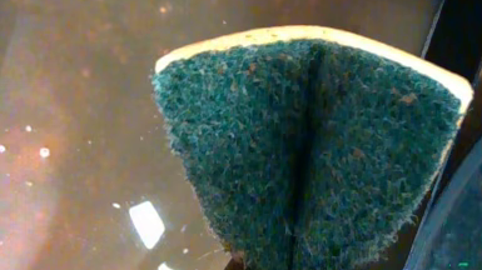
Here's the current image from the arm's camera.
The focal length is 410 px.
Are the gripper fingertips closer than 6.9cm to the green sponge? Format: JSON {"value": true}
